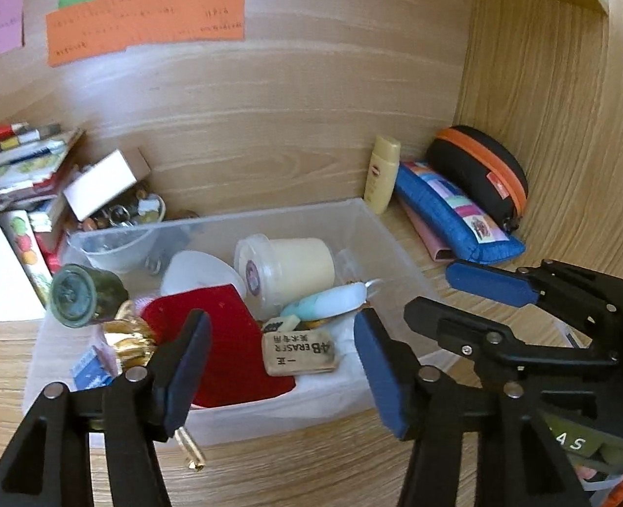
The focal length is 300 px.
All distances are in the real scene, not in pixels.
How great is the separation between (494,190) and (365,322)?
11.04 inches

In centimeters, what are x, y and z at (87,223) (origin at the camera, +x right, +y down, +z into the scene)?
(-19.9, -2.5, 21.4)

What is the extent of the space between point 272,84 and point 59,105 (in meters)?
0.234

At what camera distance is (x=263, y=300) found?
0.207 meters

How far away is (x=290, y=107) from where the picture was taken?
1.015ft

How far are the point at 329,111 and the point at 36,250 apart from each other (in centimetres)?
34.2

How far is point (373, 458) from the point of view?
0.554 ft

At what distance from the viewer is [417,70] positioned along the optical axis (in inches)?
12.94

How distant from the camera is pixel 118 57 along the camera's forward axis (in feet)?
0.657

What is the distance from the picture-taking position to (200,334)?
10.0 centimetres

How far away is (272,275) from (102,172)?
0.173m

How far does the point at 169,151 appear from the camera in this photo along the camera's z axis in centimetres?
28.6

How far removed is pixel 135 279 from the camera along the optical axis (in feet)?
0.805

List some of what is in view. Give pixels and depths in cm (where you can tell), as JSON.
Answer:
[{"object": "white box", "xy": [103, 184], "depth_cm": 21.1}, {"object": "red cloth", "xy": [230, 343], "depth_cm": 15.2}, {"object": "green bottle", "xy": [86, 292], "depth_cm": 14.5}, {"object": "clear plastic bin", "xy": [387, 236]}, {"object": "cream jar", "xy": [289, 265], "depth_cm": 21.8}]

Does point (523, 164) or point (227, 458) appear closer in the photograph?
point (227, 458)

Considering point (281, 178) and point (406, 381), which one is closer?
point (406, 381)

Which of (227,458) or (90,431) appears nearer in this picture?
(90,431)

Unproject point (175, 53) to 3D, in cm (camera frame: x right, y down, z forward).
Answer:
(-12.9, -19.4, 22.3)
